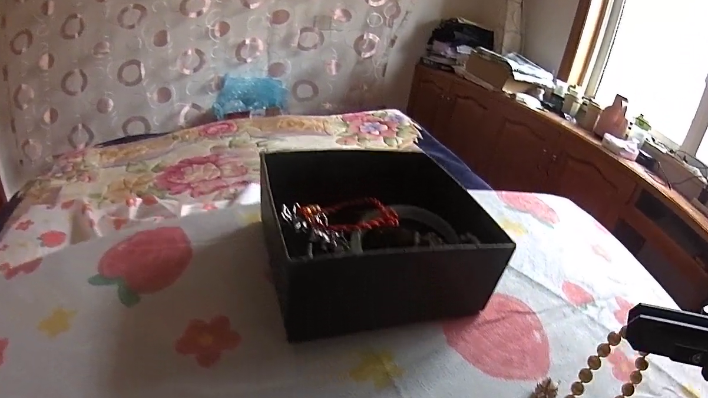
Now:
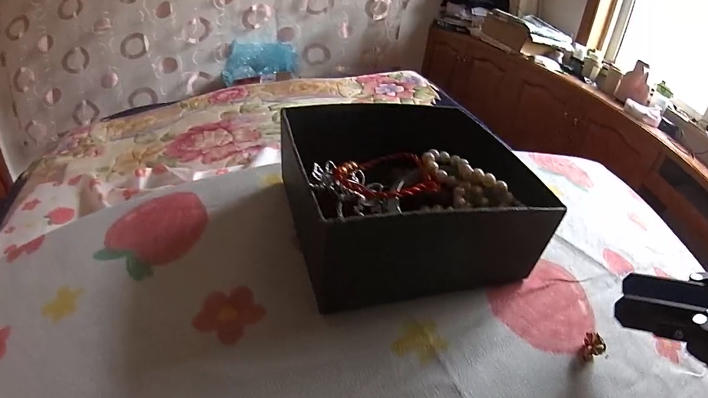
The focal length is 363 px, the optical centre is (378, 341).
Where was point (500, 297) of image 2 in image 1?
[455, 329]
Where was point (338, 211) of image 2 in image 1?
[308, 250]
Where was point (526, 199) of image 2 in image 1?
[482, 237]
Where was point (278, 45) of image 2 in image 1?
[269, 80]
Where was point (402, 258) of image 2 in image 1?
[359, 293]
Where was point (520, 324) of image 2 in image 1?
[474, 353]
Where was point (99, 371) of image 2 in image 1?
[89, 384]
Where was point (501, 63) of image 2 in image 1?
[483, 101]
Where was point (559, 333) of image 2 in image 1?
[512, 361]
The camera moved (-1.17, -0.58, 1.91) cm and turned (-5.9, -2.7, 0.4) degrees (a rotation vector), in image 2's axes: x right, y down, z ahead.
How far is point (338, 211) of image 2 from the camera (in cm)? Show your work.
In image 1: (308, 250)
Lens distortion: too large to triangulate
Estimated depth ≈ 18.6 cm
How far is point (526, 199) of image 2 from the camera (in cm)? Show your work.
In image 1: (482, 237)
Lens distortion: too large to triangulate
Estimated depth ≈ 18.5 cm
